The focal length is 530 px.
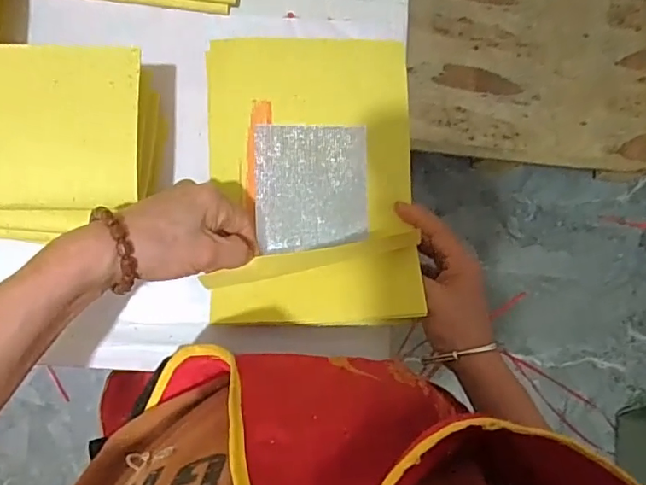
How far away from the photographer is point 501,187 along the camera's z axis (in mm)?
1400

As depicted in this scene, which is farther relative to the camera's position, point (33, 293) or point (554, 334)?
point (554, 334)

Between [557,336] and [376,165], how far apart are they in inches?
46.14

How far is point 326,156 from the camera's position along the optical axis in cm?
43.2

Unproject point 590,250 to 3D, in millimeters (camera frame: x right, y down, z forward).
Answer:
(705, 21, 1452)

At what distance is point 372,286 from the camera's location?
1.317ft

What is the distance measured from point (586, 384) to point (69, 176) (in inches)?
55.29

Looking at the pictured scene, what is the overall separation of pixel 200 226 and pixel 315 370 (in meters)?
0.110

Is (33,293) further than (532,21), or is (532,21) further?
(532,21)

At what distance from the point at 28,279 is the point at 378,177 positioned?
0.264 m

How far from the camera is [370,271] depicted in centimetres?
40.2

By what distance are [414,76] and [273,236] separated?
3.343 feet

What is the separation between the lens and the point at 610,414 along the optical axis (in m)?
1.387

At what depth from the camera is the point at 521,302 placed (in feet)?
4.710

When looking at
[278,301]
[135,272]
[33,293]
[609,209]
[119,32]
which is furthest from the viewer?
[609,209]

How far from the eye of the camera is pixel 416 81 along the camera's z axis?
1316mm

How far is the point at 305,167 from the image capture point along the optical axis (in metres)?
0.430

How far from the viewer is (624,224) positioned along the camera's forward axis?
146.8cm

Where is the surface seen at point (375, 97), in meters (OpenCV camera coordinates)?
(0.042, -0.117, 0.434)

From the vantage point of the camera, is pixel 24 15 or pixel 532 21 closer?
pixel 24 15

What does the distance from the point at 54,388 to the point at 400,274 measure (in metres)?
1.138

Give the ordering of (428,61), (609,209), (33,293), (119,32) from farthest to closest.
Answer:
(609,209) → (428,61) → (119,32) → (33,293)

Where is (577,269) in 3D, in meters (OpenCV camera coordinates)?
(0.669, 0.071, 1.449)
